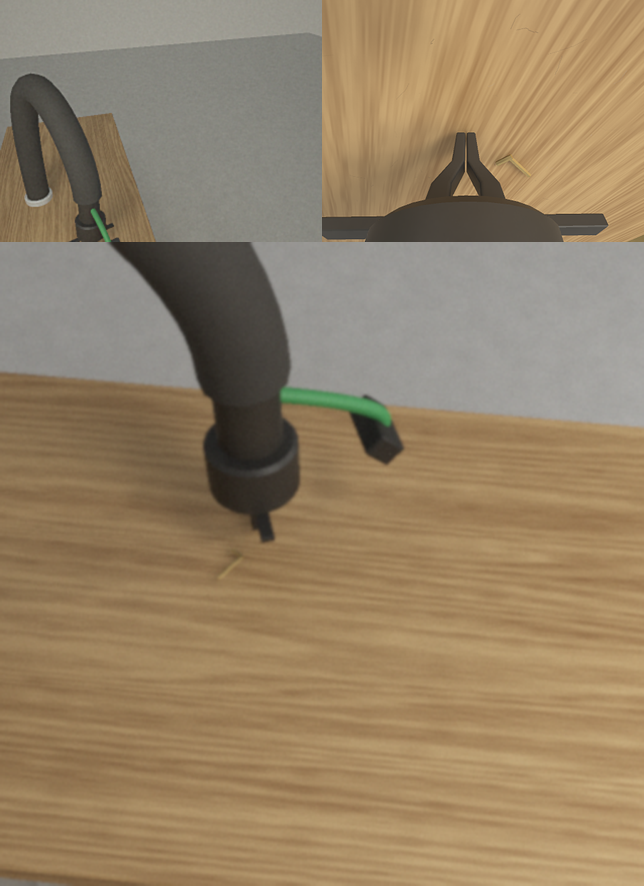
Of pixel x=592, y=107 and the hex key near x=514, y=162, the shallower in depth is pixel x=592, y=107.
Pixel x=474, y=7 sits 84 millimeters from the camera.
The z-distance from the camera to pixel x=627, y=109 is 135 millimeters.
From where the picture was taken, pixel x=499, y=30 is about 91 millimeters away.
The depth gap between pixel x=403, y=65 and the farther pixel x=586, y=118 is 39 millimeters.
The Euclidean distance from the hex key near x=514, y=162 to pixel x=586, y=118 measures 59 millimeters.
